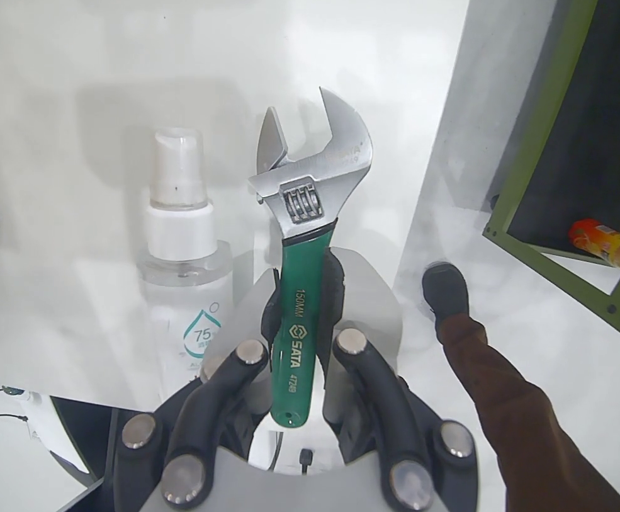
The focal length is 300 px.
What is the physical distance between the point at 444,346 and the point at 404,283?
187 mm

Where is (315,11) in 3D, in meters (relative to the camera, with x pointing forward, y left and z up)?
(0.108, -0.002, 0.085)

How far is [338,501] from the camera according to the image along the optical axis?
0.172 ft

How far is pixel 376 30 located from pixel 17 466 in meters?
2.00

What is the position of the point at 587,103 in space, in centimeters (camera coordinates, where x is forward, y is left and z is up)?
(53.2, -50.1, 27.7)

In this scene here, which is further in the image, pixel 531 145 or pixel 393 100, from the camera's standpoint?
pixel 531 145

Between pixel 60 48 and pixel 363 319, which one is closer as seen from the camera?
pixel 363 319

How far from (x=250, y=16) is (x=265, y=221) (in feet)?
0.25

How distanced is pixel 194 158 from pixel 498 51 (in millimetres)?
735

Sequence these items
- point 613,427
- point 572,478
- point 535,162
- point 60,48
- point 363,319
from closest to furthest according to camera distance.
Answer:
point 363,319, point 60,48, point 572,478, point 535,162, point 613,427

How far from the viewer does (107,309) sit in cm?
16.5

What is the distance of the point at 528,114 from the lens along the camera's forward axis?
0.65 m

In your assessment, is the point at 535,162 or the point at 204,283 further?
the point at 535,162

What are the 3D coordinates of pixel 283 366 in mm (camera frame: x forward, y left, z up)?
(126, 12, -48)

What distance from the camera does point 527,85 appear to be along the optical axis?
62.5cm

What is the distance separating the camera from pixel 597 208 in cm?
60.6

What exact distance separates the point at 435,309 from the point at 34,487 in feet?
6.32

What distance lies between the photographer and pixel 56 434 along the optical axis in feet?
2.01

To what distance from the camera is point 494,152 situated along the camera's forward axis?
678 mm

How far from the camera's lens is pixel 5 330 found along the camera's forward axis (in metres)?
0.18

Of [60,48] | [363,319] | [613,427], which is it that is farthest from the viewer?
[613,427]

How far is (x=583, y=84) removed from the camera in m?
0.52

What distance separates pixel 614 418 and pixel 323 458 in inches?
43.11
